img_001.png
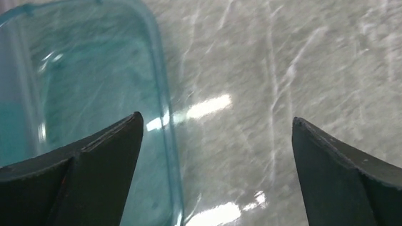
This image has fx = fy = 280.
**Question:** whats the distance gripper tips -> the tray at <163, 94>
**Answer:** 299 mm.

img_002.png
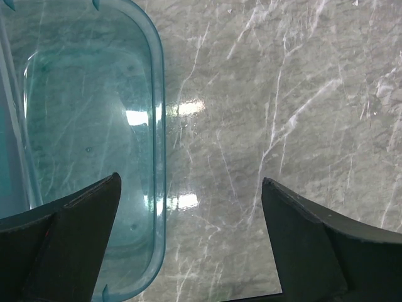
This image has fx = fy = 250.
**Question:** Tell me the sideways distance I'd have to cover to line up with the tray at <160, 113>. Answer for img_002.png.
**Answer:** Left by 55 mm.

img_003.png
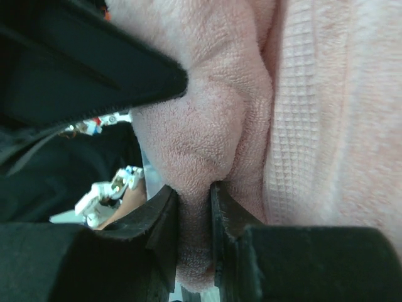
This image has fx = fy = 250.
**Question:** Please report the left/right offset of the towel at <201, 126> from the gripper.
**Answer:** Right by 3 mm.

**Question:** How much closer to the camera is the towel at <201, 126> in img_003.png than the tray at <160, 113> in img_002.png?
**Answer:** 251 mm.

